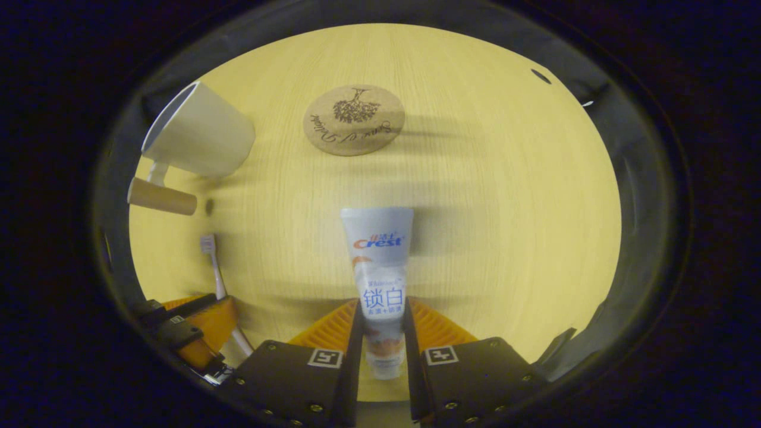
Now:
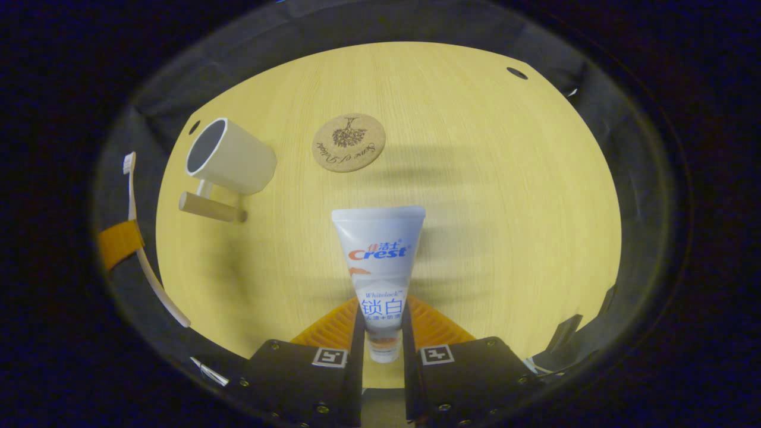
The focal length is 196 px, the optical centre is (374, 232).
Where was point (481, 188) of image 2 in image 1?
[511, 196]
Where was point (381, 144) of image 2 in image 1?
[399, 123]
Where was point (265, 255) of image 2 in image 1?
[234, 258]
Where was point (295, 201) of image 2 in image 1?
[274, 190]
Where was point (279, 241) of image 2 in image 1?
[252, 242]
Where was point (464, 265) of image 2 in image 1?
[483, 286]
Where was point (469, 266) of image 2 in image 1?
[488, 287]
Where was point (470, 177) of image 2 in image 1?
[501, 180]
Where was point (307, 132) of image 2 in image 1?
[301, 102]
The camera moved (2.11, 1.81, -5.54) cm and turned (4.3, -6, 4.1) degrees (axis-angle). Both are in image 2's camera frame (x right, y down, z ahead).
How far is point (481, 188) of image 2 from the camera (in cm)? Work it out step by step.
Same point in image 1: (511, 196)
Lens distortion: too large to triangulate
Depth by eye: about 19.3 cm
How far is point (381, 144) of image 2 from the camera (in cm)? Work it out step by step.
Same point in image 1: (399, 123)
Lens distortion: too large to triangulate
Depth by eye: about 21.3 cm
